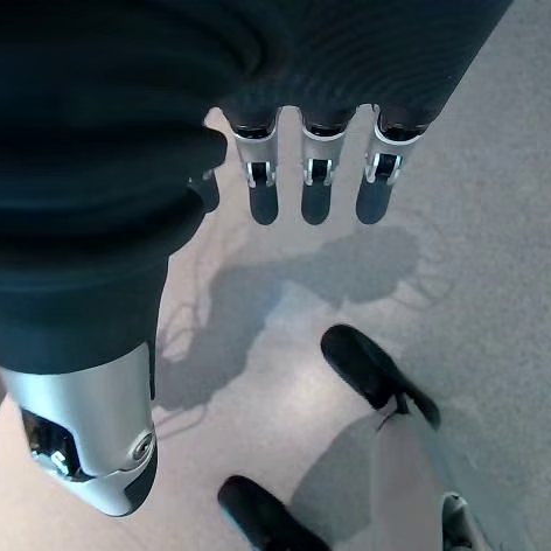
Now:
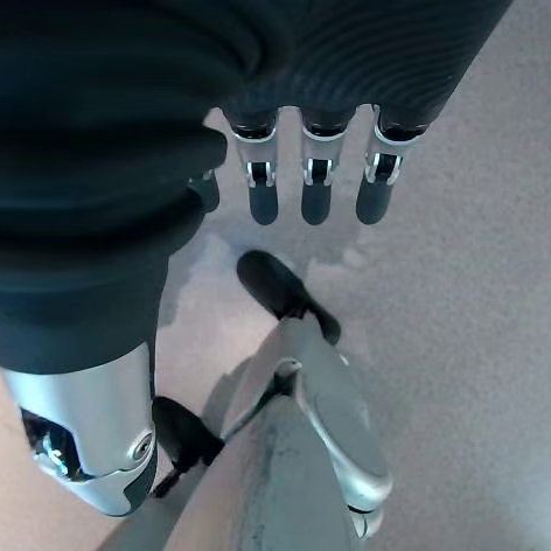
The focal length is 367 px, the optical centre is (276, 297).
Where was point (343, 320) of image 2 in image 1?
[442, 403]
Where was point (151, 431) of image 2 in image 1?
on the gripper
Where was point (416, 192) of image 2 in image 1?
[521, 264]
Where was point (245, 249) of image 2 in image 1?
[329, 323]
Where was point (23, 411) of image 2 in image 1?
on the gripper
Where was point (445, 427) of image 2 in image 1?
out of view
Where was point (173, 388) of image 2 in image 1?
[251, 467]
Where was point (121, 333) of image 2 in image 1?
on the gripper
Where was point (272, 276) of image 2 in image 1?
[360, 354]
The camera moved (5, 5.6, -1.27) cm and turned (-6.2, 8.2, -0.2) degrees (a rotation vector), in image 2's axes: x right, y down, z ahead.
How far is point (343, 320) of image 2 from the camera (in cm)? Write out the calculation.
In image 1: (442, 403)
Lens distortion: small
Without the rotation = (442, 403) rotated by (6.2, -8.2, 0.2) degrees = (379, 357)
Disparity in y = 357 - 320 = 37 px
Pixels from centre = 357 - 297 = 60 px
Depth = (focal length * move down - pixels from centre * move ahead) / disparity = (367 * 5.6 - 60 * (-1.27)) / 37 = (2055.2 - (-76.2)) / 37 = 2131.4 / 37 = 57.6 cm
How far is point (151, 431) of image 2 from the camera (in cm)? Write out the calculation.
In image 1: it moves with the camera, so can't triangulate
Depth by eye ~ 11.4 cm
